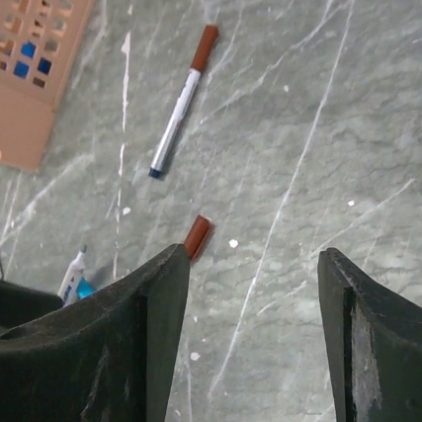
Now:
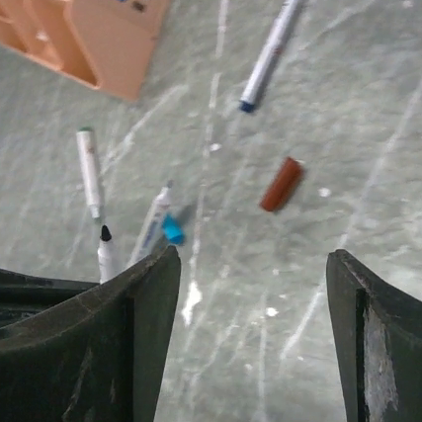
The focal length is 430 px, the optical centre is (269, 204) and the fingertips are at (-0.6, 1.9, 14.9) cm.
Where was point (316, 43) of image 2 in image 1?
[214, 118]
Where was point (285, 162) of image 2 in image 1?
[196, 220]
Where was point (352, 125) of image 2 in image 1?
[251, 185]
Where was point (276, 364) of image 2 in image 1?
[203, 404]
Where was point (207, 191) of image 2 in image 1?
[121, 252]
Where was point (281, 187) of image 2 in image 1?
[195, 241]
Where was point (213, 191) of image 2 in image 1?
[128, 251]
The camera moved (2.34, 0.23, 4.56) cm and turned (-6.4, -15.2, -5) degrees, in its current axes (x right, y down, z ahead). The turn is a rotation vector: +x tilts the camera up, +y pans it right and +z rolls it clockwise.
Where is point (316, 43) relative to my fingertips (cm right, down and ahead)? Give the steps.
Match in image 1: (214, 118)
Lens distortion: small
Corrected for the turn = (214, 118) rotated by (6.4, 15.2, 5) degrees = (339, 66)
Shift in x = 339 - 316 = 23 px
Pixels from centre = 339 - 269 = 70 px
Depth = (focal length * move right - pixels from centre * move ahead) / shift = (430 * 2.34 - 70 * 4.56) / 23 = (1006.2 - 319.2) / 23 = 687 / 23 = 29.9 cm
Right of the camera = (x - centre x) * depth / focal length = (316 - 269) * 29.9 / 430 = 3.3 cm
Down from the camera = (y - centre y) * depth / focal length = (43 - 204) * 29.9 / 430 = -11.2 cm
Offset = (right, down, depth) - fingertips = (3.3, -11.2, 29.9) - (-0.6, 1.9, 14.9) = (3.9, -13.1, 15.0) cm
Between the fingers? no
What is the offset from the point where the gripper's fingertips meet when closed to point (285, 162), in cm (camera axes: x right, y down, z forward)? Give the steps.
Match in image 1: (196, 220)
Lens distortion: small
Corrected for the turn = (196, 220) rotated by (6.4, 15.2, 5) degrees = (312, 170)
Shift in x = 312 - 285 = 27 px
Pixels from centre = 312 - 269 = 43 px
Depth = (focal length * move right - pixels from centre * move ahead) / shift = (430 * 2.34 - 43 * 4.56) / 27 = (1006.2 - 196.08) / 27 = 810.12 / 27 = 30.0 cm
Right of the camera = (x - centre x) * depth / focal length = (285 - 269) * 30.0 / 430 = 1.1 cm
Down from the camera = (y - centre y) * depth / focal length = (162 - 204) * 30.0 / 430 = -2.9 cm
Offset = (right, down, depth) - fingertips = (1.1, -2.9, 30.0) - (-0.6, 1.9, 14.9) = (1.7, -4.8, 15.1) cm
Between the fingers? no
